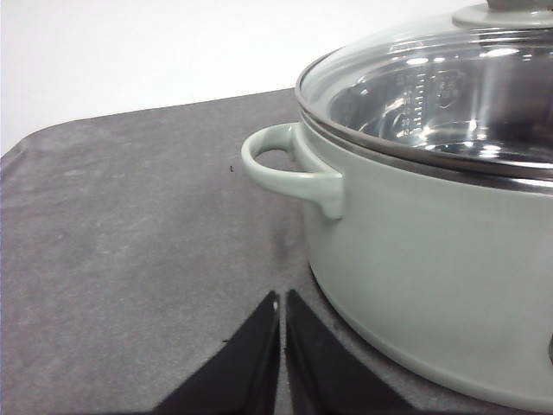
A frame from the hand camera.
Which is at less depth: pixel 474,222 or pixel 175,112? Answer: Pixel 474,222.
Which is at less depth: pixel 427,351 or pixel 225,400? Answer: Pixel 225,400.
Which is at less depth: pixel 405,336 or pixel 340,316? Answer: Pixel 405,336.
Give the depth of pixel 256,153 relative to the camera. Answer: Around 21.8 centimeters.
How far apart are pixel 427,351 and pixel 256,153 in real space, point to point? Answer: Around 13.3 centimeters.
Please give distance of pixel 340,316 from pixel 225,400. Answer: Around 20.6 centimeters.
